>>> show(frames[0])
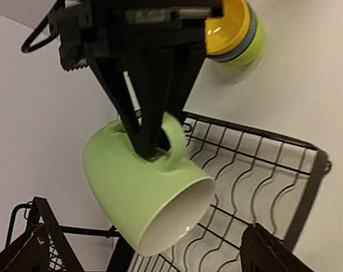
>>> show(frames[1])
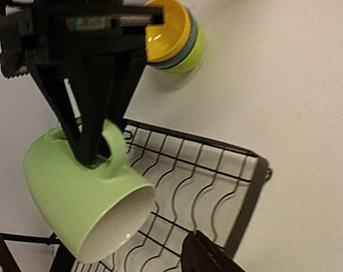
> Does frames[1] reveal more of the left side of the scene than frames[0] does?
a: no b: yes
a
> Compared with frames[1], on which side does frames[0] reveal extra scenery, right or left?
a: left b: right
a
